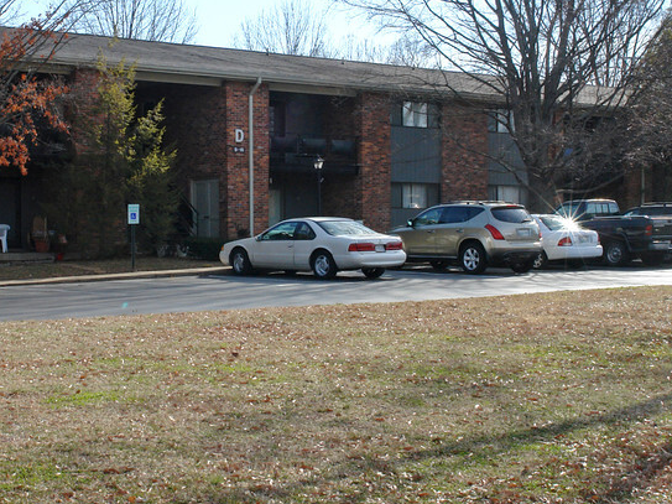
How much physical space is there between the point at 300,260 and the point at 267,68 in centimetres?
1110

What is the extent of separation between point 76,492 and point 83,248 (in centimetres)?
2378

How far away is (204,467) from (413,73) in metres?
30.6

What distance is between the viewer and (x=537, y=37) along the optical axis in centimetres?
3144

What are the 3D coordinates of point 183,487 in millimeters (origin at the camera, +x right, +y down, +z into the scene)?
(-823, 1258, 5821)

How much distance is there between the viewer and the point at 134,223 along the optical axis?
24709 millimetres

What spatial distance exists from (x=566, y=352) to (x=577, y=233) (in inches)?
650

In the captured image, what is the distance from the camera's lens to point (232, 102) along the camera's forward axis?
3101cm

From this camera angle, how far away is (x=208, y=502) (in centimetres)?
559

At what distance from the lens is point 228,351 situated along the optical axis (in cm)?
1049

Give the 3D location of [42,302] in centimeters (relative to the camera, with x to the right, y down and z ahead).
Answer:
(-474, 83, 1710)

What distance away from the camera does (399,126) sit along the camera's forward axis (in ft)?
119

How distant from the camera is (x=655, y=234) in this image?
93.2 ft

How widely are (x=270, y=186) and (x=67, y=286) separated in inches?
565

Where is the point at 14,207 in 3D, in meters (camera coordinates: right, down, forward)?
(-9.79, -1.34, 31.97)

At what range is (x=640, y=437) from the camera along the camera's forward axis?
23.3 ft

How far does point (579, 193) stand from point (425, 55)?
9.96 meters

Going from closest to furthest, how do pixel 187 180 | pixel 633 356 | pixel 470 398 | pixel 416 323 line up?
pixel 470 398, pixel 633 356, pixel 416 323, pixel 187 180

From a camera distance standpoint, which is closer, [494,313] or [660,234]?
[494,313]

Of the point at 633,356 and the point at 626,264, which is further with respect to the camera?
the point at 626,264

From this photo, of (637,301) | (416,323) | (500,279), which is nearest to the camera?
(416,323)

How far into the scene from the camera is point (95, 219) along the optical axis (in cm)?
2815

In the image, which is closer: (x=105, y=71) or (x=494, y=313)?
(x=494, y=313)
